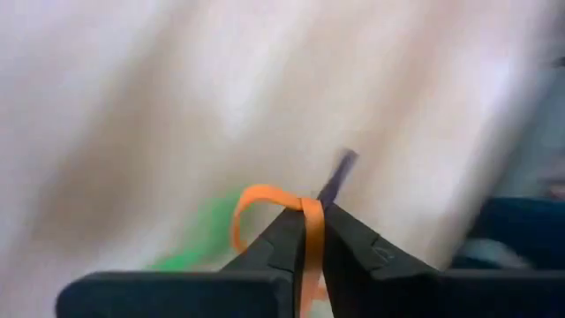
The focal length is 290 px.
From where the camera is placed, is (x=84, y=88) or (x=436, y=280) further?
(x=84, y=88)

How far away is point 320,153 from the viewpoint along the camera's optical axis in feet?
0.442

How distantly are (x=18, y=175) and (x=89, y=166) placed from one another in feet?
0.070

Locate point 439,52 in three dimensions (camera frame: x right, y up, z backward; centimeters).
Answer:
(8.2, 5.8, -15.0)

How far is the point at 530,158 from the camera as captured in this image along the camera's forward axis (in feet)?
0.604

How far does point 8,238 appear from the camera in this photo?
9.9 centimetres

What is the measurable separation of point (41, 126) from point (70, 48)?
1.14 inches

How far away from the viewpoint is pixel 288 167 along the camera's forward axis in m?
0.130

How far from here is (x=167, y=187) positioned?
114mm

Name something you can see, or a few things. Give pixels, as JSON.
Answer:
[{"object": "orange rubber band", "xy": [256, 199]}, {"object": "green band", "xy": [199, 238]}]

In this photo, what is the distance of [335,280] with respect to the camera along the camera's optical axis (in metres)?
0.079

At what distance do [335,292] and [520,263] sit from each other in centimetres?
14.9

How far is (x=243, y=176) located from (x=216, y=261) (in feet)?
0.129

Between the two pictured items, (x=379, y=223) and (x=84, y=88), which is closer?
(x=84, y=88)

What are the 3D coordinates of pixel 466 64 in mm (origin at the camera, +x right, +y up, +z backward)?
(101, 54, -157)

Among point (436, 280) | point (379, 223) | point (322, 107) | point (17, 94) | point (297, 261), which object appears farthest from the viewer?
point (379, 223)

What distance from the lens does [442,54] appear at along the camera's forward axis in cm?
15.1

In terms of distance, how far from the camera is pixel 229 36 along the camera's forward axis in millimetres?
114
